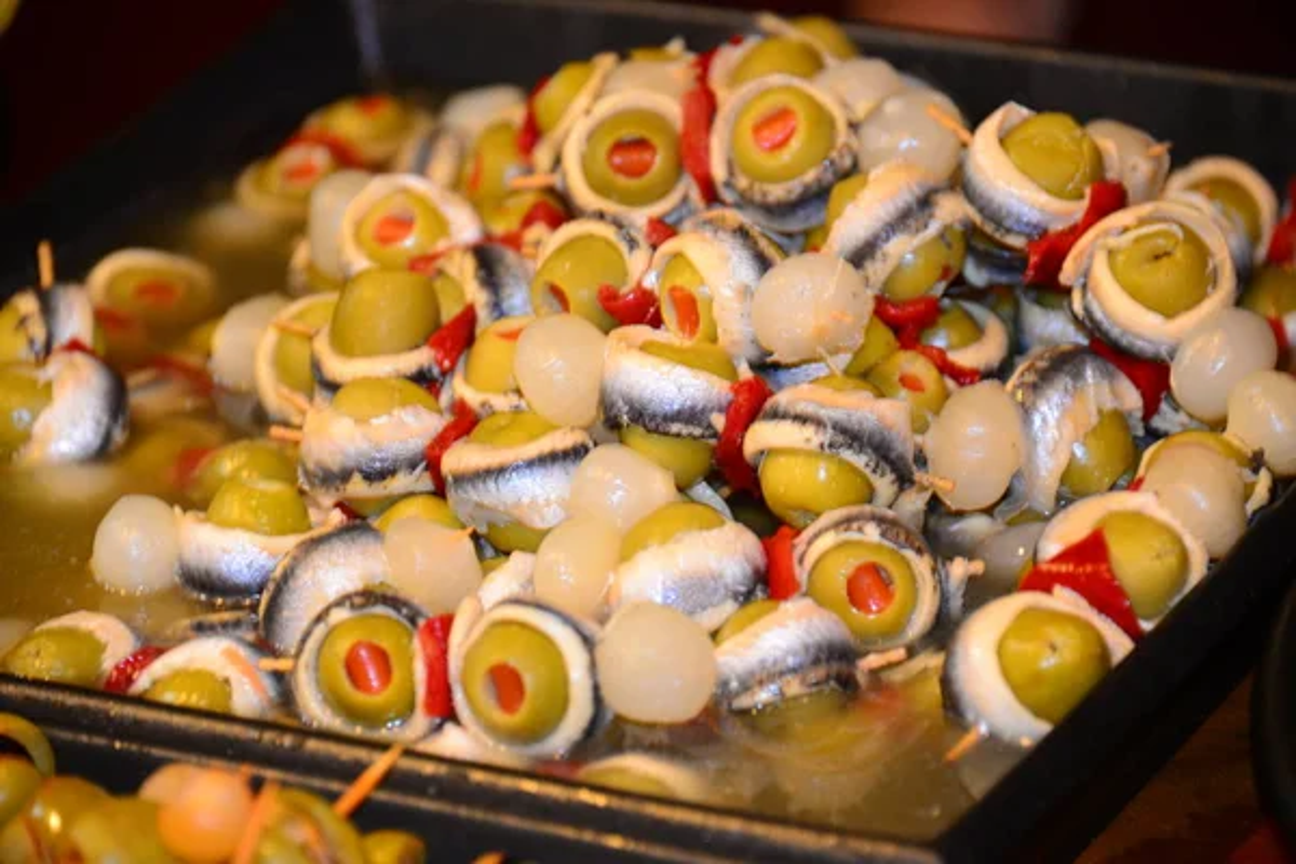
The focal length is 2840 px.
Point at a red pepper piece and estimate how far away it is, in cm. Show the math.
Pixel: (1087, 579)
Edges: (1050, 558), (1141, 625)
Apparent span = sqrt((1141 - 1050)^2 + (625 - 558)^2) = 113 px
Real span: about 1.8 cm
Distance = focal length * real span / apparent span = 2840 * 1.8 / 113 = 45.2 cm
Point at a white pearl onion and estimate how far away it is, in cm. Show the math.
Pixel: (975, 446)
Edges: (964, 508), (988, 381)
Apparent span = sqrt((988 - 964)^2 + (508 - 381)^2) = 129 px
Real span: about 2.2 cm
Distance = focal length * real span / apparent span = 2840 * 2.2 / 129 = 48.4 cm
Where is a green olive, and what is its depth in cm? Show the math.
Pixel: (1053, 662)
Edges: (1014, 618), (1083, 696)
Apparent span = sqrt((1083 - 1014)^2 + (696 - 618)^2) = 104 px
Real span: about 1.6 cm
Distance = focal length * real span / apparent span = 2840 * 1.6 / 104 = 43.7 cm
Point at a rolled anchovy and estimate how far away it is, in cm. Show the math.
Pixel: (841, 433)
Edges: (761, 413), (912, 452)
Apparent span = sqrt((912 - 761)^2 + (452 - 413)^2) = 156 px
Real span: about 2.6 cm
Distance = focal length * real span / apparent span = 2840 * 2.6 / 156 = 47.3 cm
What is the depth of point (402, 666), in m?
0.457
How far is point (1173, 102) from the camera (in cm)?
61.4
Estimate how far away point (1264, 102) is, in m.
0.605
